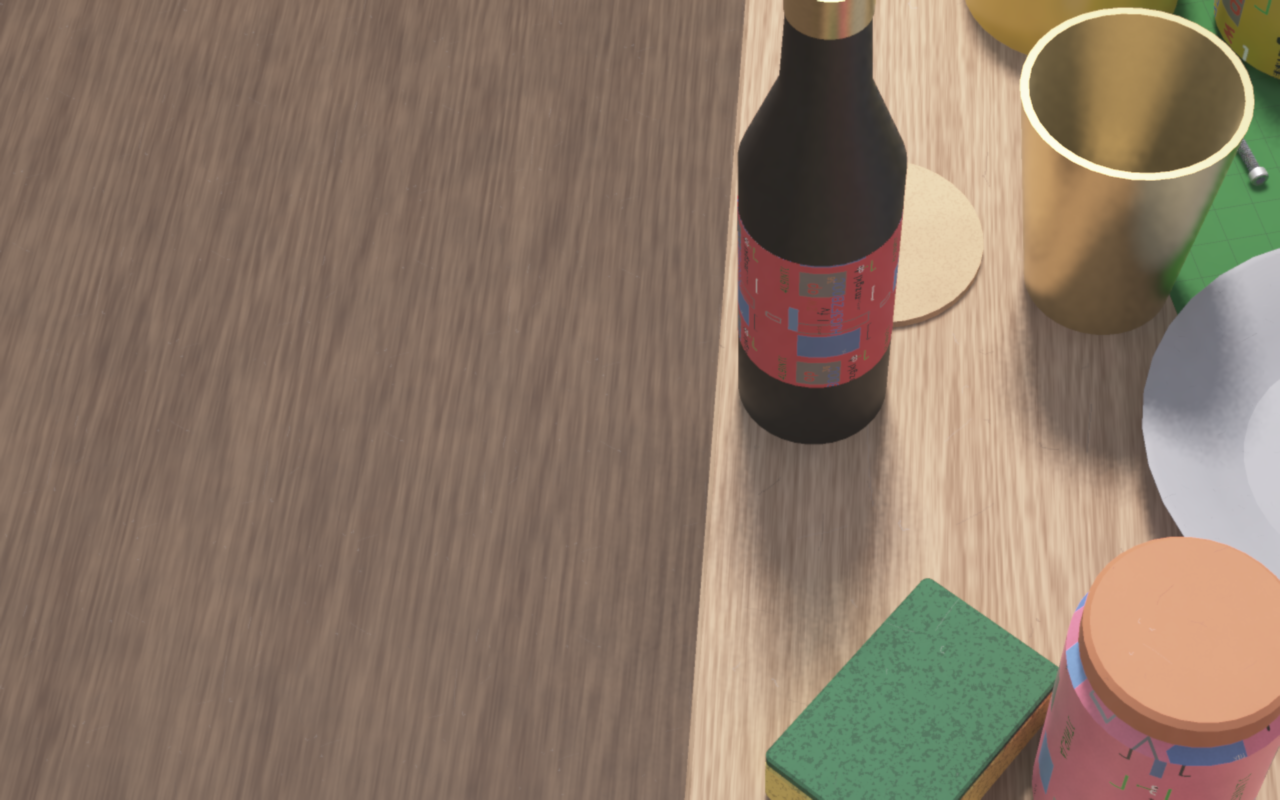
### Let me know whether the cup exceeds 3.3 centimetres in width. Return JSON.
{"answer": true}

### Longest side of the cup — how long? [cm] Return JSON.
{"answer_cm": 12.9}

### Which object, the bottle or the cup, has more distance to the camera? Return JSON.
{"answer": "cup"}

